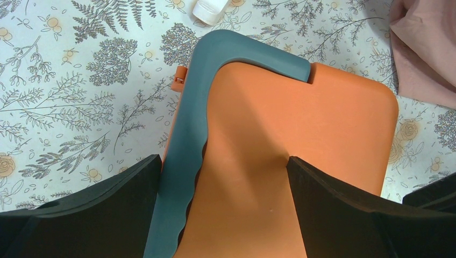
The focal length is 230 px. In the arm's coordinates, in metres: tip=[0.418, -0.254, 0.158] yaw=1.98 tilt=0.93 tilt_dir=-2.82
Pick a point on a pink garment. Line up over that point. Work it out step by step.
Pink garment: at (423, 18)
Spot straight below the gripper: (225, 160)
Error right in the picture ~ 0.244 m
Error up in the picture ~ 0.160 m
Picture right, in the arm's axes = (cos(yaw), sin(yaw)) = (cos(1.98), sin(1.98)) = (-0.398, 0.917)
Picture up, in the arm's axes = (-sin(yaw), cos(yaw)) = (-0.917, -0.398)
Move = error right * picture right + error up * picture up = 0.244 * (-0.398, 0.917) + 0.160 * (-0.917, -0.398) = (-0.244, 0.160) m
New position = tip + move = (0.418, -0.254) + (-0.244, 0.160) = (0.174, -0.094) m
Distance to move = sqrt((-0.244)**2 + 0.160**2) = 0.292 m
Lined up to begin with (within 0.02 m)? 0.292 >= 0.02, so no
